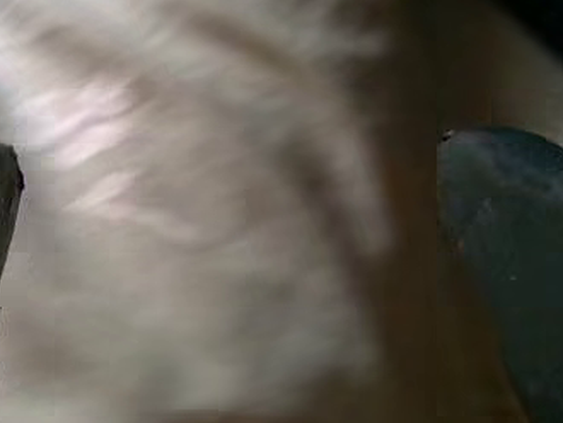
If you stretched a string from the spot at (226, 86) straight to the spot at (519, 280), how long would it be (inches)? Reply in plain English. Around 5.2 in.
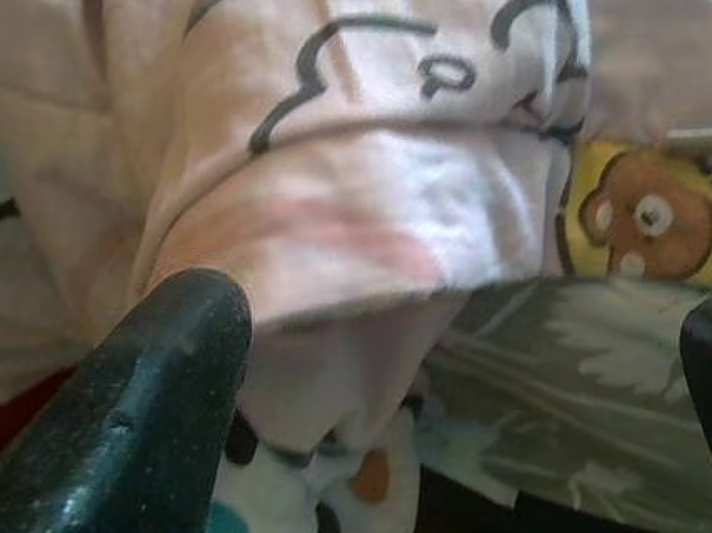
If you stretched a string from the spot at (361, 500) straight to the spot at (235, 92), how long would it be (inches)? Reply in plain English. Around 8.0 in.
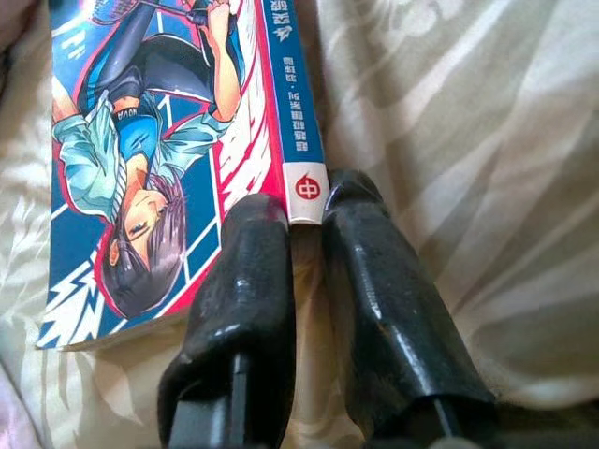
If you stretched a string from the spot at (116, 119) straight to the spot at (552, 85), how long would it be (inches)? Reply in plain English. Around 7.1 in.
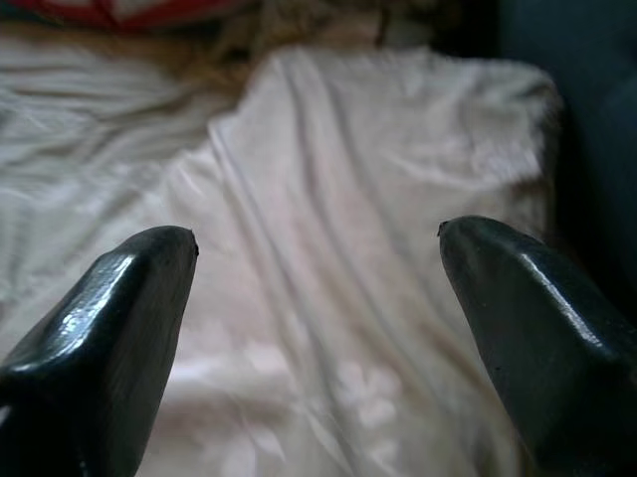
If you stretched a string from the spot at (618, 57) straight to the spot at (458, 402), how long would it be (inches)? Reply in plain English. Around 15.2 in.
